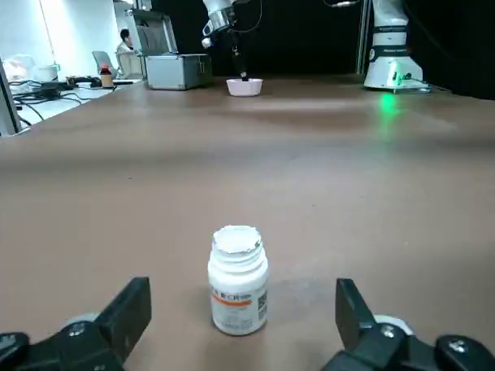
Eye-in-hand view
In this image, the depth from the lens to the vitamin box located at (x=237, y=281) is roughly 16 cm.
